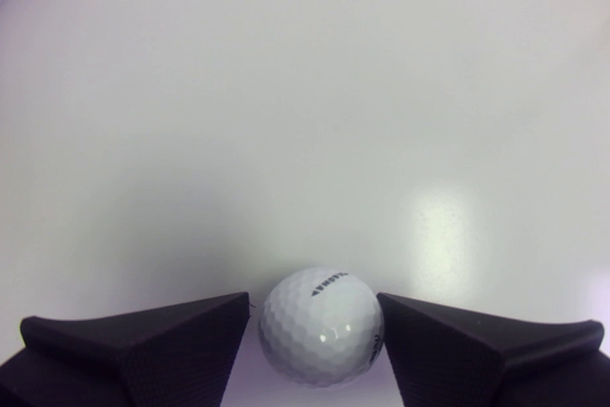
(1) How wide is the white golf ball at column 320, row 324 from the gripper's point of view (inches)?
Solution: ~1.8 inches
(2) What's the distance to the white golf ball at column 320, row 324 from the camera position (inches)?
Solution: ~3.6 inches
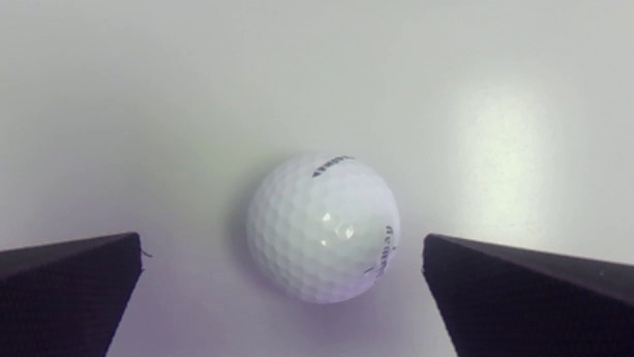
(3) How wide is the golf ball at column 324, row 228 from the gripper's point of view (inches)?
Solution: ~1.6 inches
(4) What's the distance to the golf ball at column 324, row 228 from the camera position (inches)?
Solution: ~4.5 inches
